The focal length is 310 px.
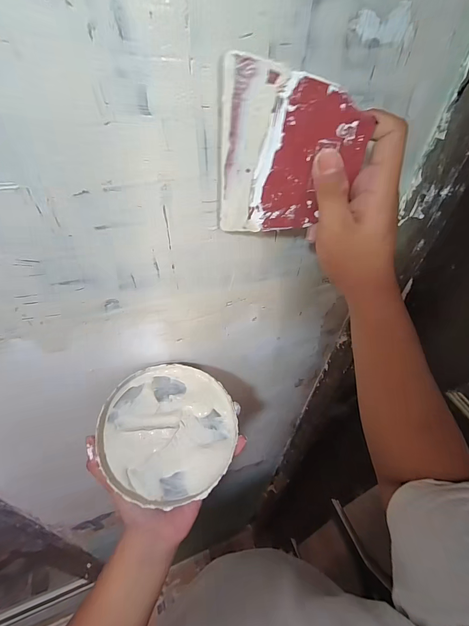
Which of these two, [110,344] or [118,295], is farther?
[110,344]

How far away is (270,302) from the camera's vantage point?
1.304ft

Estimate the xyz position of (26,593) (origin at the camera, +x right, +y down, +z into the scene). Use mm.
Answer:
(-962, 1299, 1428)

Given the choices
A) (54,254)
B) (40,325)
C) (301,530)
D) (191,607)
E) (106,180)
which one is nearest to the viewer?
(106,180)

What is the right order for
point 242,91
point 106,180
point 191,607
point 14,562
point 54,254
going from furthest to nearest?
1. point 14,562
2. point 191,607
3. point 54,254
4. point 106,180
5. point 242,91

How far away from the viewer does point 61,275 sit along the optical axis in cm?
26.7

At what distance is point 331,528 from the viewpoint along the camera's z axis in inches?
35.68

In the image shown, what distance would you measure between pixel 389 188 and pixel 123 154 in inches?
7.56

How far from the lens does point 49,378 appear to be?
0.349 metres

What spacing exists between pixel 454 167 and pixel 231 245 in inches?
8.80

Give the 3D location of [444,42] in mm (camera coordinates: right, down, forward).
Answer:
(169, -218, 248)

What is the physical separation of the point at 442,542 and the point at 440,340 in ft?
0.887

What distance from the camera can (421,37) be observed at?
238mm

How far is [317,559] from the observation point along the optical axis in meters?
1.030

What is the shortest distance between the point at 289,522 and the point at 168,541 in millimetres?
1130

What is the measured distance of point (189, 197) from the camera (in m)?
0.260

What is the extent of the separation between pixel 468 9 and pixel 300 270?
0.248m

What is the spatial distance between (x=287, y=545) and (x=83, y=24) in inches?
62.51

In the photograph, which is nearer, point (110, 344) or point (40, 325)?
point (40, 325)

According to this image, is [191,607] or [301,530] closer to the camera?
[191,607]

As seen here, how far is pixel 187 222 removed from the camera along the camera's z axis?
0.277m

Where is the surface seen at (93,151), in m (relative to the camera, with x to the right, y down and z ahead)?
(-0.097, -0.111, 0.212)

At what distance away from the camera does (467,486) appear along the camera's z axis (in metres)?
0.299
